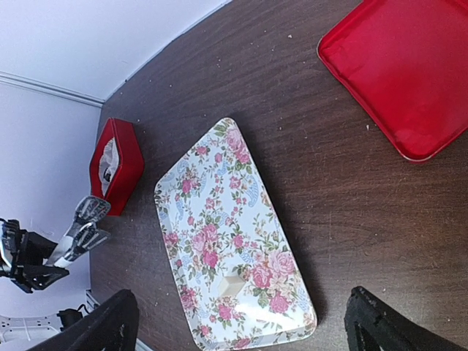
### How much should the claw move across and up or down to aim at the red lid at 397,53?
16.8 centimetres right and 12.3 centimetres up to line up with the red lid at 397,53.

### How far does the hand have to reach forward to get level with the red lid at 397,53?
Around 17.7 centimetres forward.

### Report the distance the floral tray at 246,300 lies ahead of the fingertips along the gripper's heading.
Around 13.7 centimetres to go.

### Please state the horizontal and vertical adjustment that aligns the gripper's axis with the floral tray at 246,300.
The alignment correction needed for the floral tray at 246,300 in the end effector's frame is 0.8 centimetres right and 17.5 centimetres down.

